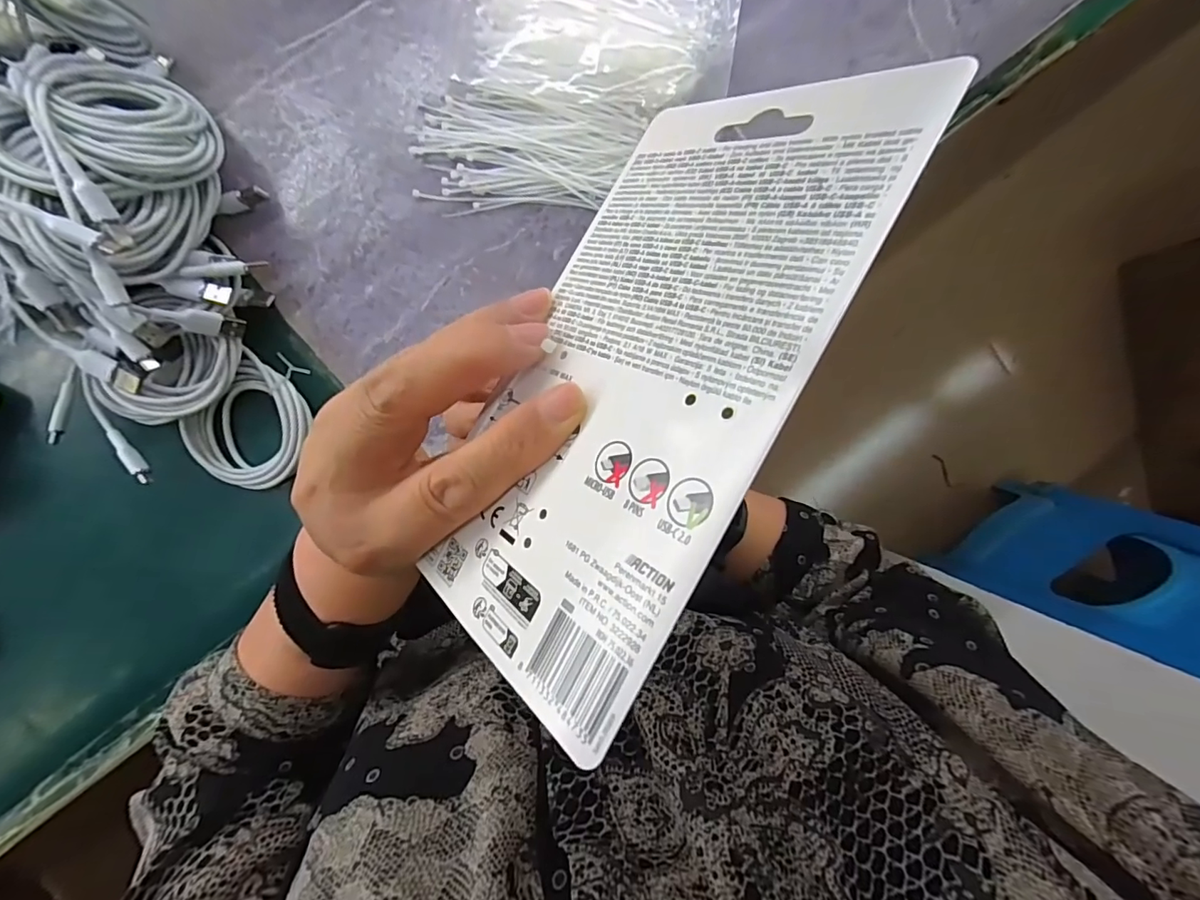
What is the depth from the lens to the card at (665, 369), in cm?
14.1
